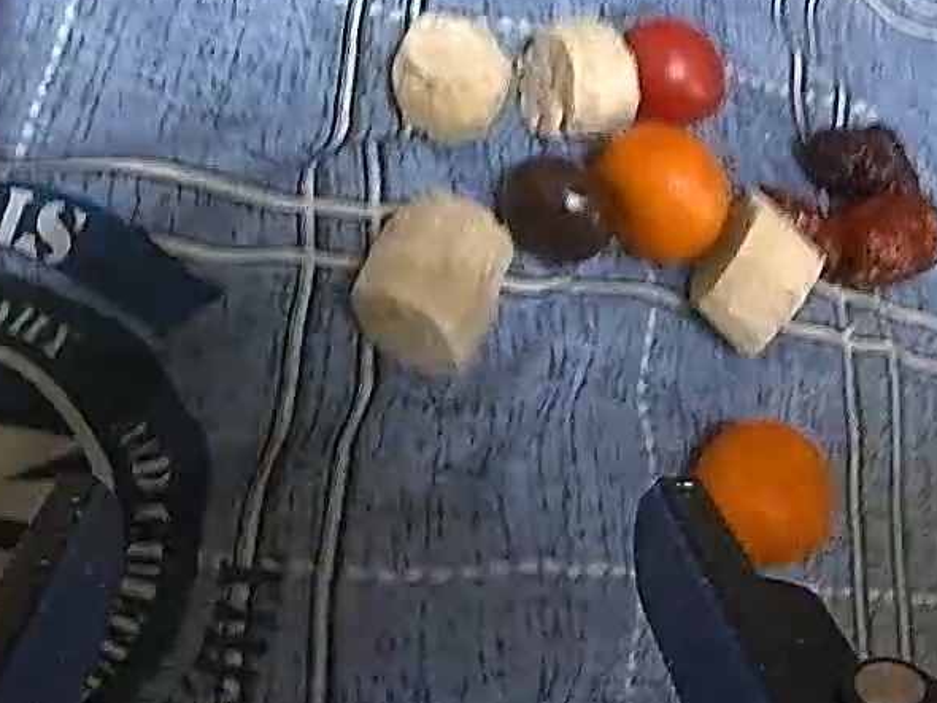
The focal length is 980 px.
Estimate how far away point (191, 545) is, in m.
0.172
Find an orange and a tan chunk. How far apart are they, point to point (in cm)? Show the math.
Orange: pixel (759, 472), depth ≈ 19.5 cm
Tan chunk: pixel (424, 292), depth ≈ 18.8 cm
Difference across the image ≈ 8.3 cm
Depth difference = 19.5 - 18.8 = 0.7 cm
Straight-line distance = √(difference across the image² + depth difference²) = √(8.3² + 0.7²) = 8.3 cm
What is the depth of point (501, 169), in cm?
23.5
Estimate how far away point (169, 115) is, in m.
0.214
